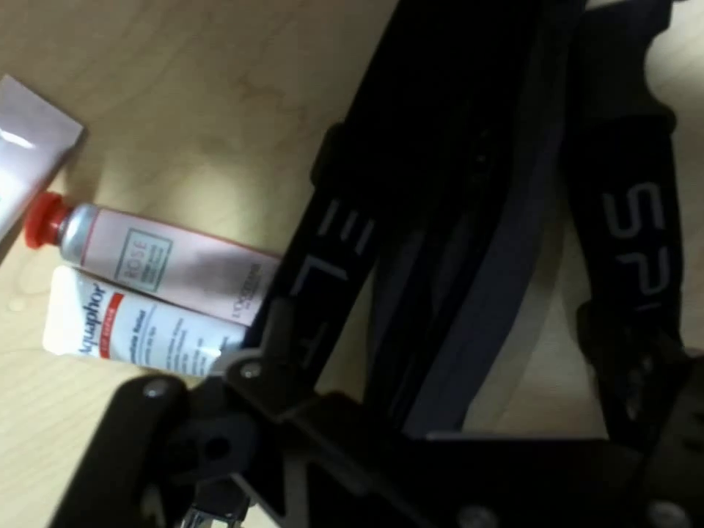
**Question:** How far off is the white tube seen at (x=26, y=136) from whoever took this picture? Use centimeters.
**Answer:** Approximately 15.6 centimeters.

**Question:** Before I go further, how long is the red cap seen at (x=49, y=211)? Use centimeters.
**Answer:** Roughly 1.7 centimeters at its longest.

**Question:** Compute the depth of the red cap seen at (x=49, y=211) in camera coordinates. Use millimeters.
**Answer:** 155 millimeters, roughly.

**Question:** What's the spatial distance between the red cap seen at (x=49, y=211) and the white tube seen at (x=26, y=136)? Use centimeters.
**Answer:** It comes to 2.3 centimeters.

